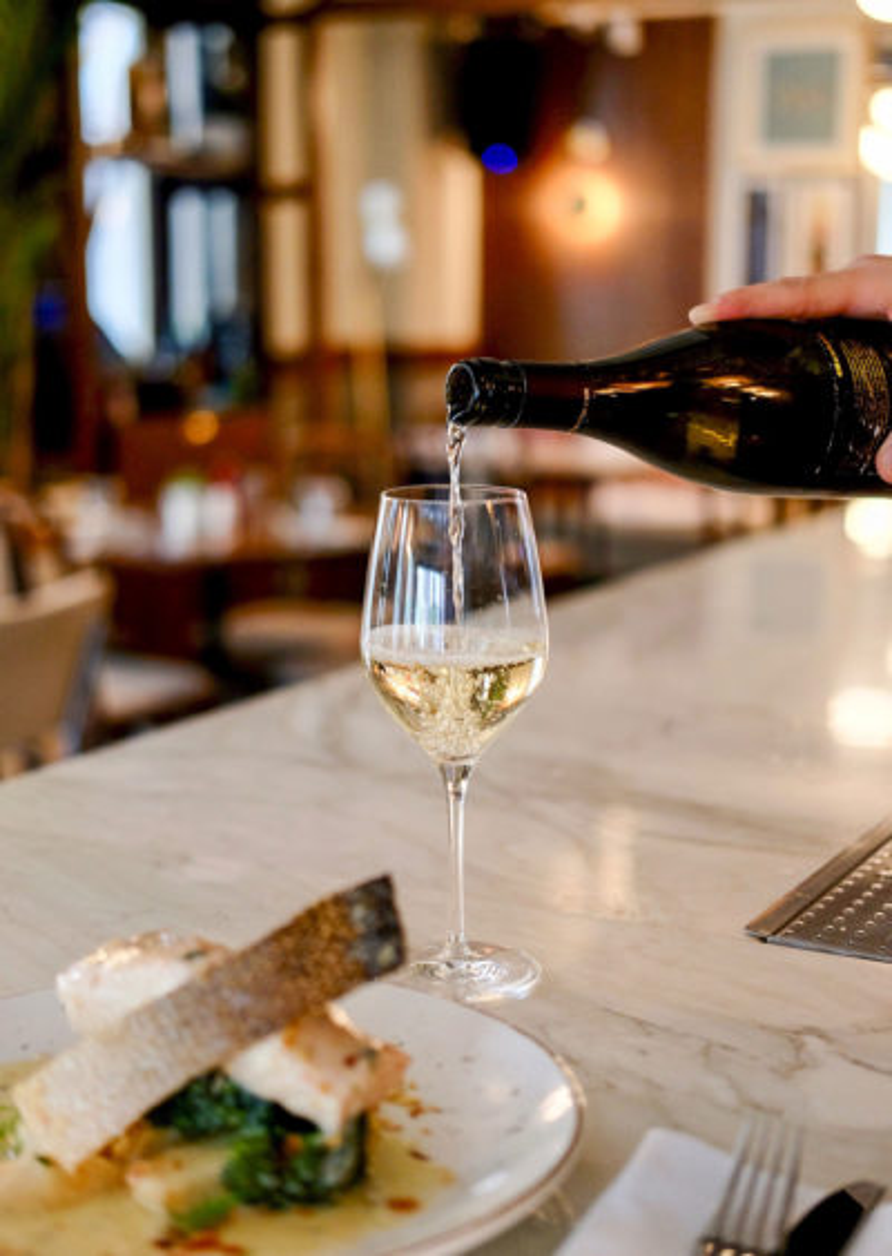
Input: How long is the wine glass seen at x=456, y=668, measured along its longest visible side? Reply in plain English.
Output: I'd put the wine glass seen at x=456, y=668 at 22.0 centimetres.
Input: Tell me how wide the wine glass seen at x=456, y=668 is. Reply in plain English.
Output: Close to 7.5 centimetres.
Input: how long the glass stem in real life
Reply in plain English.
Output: About 8.4 centimetres.
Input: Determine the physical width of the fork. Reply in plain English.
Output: Around 2.2 centimetres, I'd say.
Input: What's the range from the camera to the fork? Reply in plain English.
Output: About 81.5 centimetres from the camera.
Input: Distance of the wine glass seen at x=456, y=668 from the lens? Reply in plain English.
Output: 103.2 centimetres from the camera.
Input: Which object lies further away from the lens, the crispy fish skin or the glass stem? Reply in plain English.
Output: The glass stem lies farther out.
